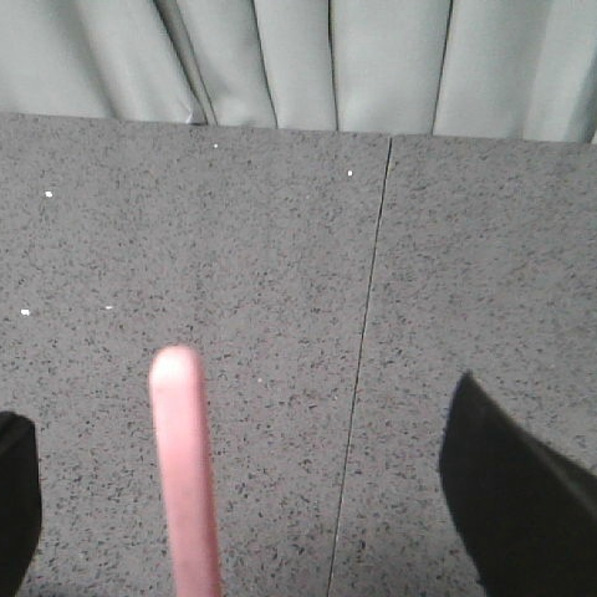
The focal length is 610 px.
What's the camera depth reading for the pink chopstick @ (185,473)?
A: 2.0 inches
B: 5.3 inches
C: 1.2 inches
D: 3.3 inches
-> D
Looking at the image, how far left or right of the fingertips is the pink chopstick @ (185,473) in inches?
-> 0.3 inches to the left
